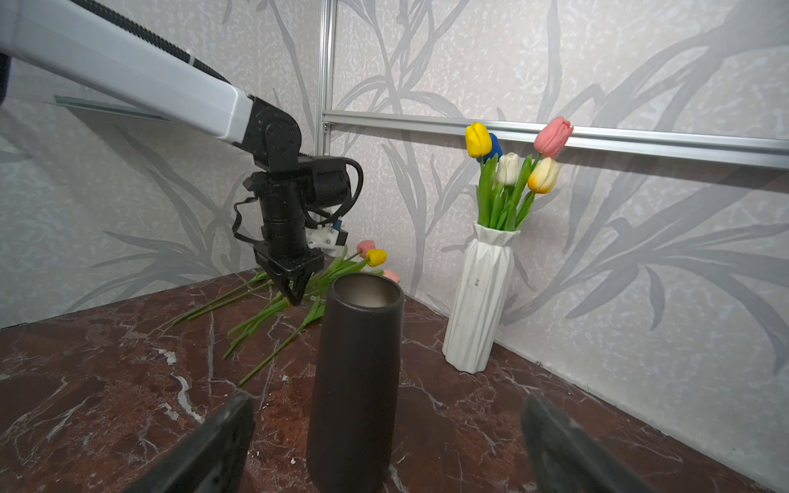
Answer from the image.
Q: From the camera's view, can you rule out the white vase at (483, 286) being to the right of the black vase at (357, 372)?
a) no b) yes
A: a)
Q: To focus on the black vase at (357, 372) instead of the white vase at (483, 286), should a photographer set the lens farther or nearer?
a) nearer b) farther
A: a)
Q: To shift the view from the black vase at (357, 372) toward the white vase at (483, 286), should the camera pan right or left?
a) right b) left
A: a)
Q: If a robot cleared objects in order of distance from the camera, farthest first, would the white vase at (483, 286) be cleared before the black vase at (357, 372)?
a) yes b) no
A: a)
